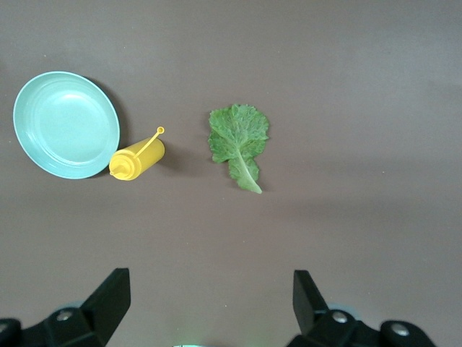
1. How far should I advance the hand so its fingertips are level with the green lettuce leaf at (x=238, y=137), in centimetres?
37 cm
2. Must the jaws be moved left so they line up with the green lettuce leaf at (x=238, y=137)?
no
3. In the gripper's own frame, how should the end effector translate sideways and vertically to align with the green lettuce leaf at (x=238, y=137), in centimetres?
2 cm right, 9 cm up
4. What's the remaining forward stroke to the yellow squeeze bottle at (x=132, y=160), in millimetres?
247 mm
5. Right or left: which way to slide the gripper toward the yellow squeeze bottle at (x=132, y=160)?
left
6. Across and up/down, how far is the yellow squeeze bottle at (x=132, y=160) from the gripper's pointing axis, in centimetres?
13 cm left, 5 cm up
